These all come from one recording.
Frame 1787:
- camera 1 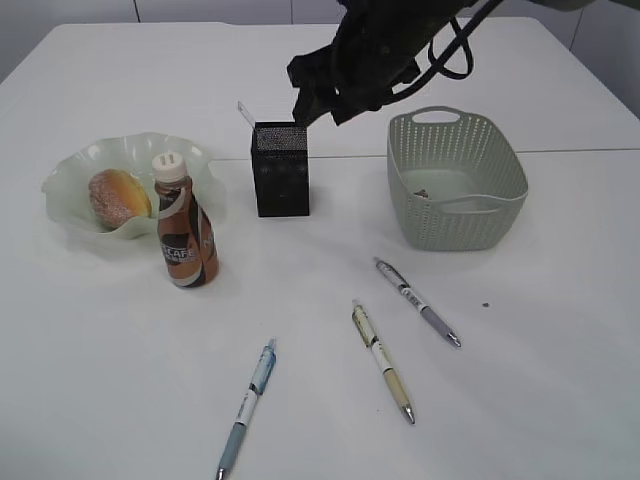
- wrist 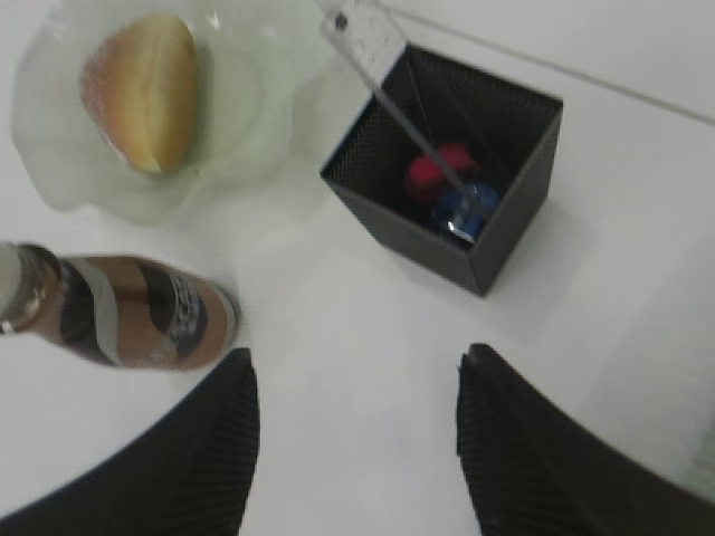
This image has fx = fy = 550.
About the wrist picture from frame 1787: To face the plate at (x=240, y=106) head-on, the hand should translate 7.3 centimeters left and 0.4 centimeters up.
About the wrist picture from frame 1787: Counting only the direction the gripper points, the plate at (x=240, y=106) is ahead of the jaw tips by 28.8 centimeters.
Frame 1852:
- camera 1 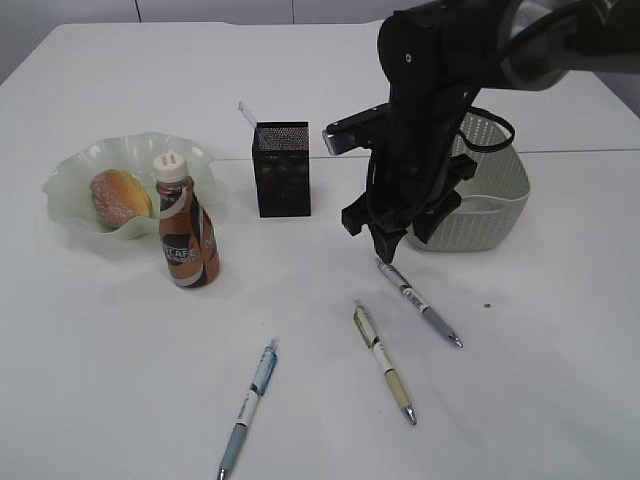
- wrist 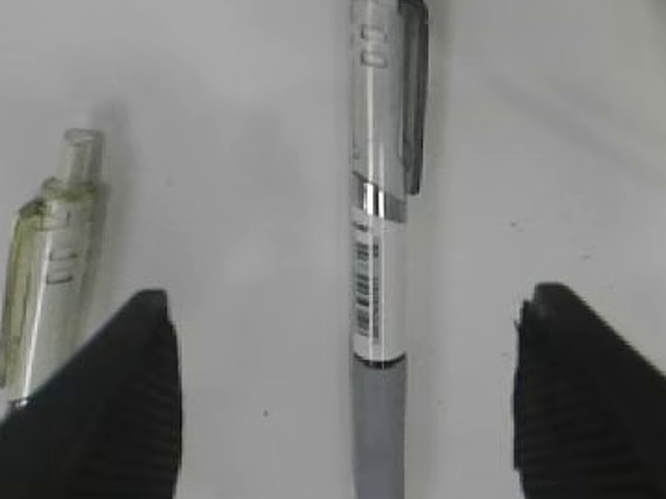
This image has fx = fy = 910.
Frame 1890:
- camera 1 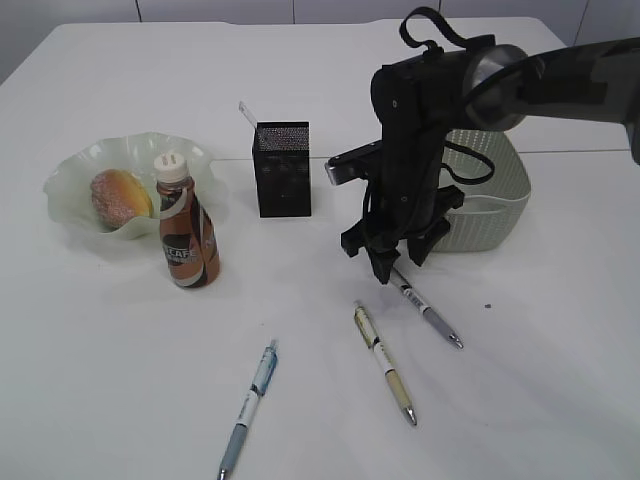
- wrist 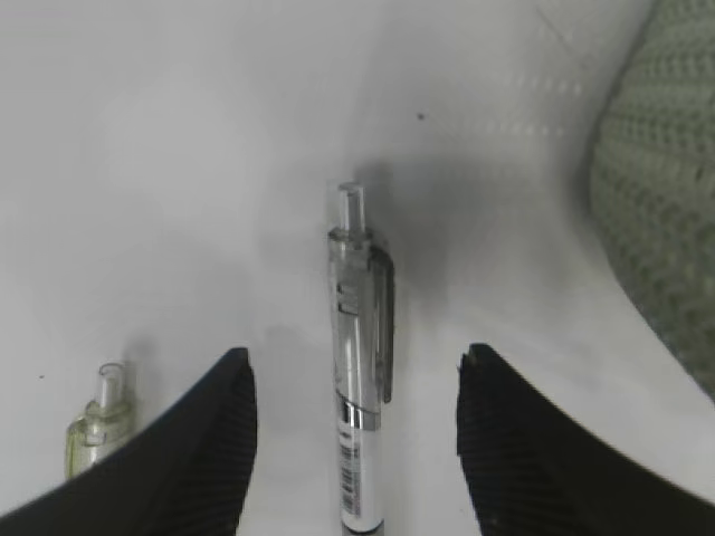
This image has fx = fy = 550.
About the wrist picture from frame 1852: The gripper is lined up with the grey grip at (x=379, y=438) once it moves 0.8 centimeters right and 7.3 centimeters down.
